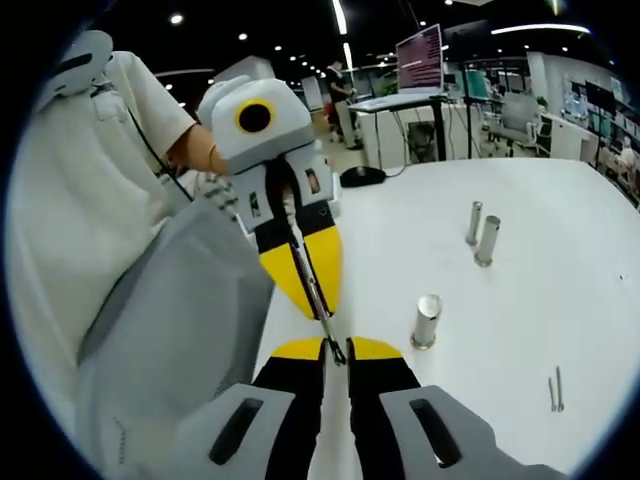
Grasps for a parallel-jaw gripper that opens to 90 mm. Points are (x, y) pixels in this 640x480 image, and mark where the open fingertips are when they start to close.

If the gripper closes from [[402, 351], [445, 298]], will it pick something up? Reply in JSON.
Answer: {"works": true}

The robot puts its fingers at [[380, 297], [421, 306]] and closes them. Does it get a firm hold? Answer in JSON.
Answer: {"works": false, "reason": "finger_hits_object"}

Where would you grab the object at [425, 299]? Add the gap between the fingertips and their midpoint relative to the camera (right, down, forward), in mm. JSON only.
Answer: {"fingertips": [[404, 319], [448, 327]], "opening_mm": 41, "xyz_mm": [81, 67, 157]}

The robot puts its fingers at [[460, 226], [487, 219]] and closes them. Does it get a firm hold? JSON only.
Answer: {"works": true}

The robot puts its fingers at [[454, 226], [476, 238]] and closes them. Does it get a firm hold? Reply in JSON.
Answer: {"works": false, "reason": "misses"}

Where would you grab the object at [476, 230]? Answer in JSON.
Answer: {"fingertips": [[459, 223], [489, 222]]}

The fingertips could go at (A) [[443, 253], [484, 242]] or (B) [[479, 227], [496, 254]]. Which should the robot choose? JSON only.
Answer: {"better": "B", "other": "finger_hits_object"}

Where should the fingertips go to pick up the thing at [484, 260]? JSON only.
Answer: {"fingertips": [[473, 234], [503, 245]]}

